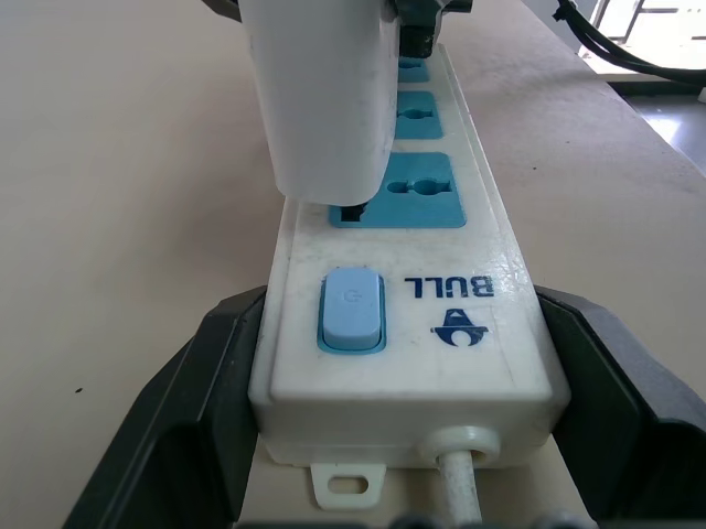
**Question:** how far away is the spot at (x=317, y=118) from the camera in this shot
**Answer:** 7.6 cm.

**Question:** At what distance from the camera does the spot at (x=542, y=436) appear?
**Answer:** 8.2 cm.

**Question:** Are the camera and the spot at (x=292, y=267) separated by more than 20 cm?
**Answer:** No.

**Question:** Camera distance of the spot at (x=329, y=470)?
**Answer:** 9.0 cm.

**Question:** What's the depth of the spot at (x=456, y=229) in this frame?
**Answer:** 10.1 cm.

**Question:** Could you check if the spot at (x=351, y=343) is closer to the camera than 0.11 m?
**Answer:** Yes.

